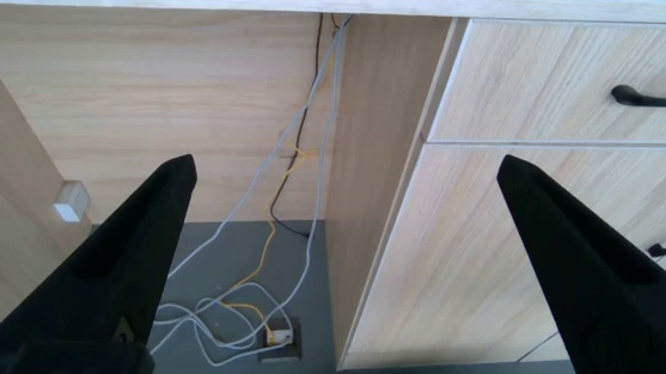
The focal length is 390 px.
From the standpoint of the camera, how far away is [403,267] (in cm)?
59.1

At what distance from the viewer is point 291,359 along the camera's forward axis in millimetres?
1052

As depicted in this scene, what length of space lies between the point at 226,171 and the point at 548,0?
37.32 inches

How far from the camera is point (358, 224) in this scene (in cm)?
72.3

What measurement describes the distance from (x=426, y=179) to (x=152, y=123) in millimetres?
782

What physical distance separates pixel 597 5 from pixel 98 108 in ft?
3.227

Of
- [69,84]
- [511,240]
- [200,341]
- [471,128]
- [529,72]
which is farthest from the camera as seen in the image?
[200,341]

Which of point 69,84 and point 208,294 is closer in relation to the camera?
point 69,84

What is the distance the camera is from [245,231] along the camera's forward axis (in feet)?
4.160

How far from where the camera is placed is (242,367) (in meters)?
1.033

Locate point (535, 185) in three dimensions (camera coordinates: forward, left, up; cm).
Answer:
(11.8, -5.8, 0.0)

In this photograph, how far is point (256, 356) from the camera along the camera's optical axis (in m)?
1.052

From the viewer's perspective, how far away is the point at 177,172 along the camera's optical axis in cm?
11.7

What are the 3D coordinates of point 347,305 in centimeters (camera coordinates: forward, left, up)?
(86.0, -3.1, -25.4)

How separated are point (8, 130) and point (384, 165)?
0.878m

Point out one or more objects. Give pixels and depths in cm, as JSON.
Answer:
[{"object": "floor", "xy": [238, 312], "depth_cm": 111.5}]

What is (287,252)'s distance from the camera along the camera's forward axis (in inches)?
48.48

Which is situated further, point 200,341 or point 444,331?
point 200,341
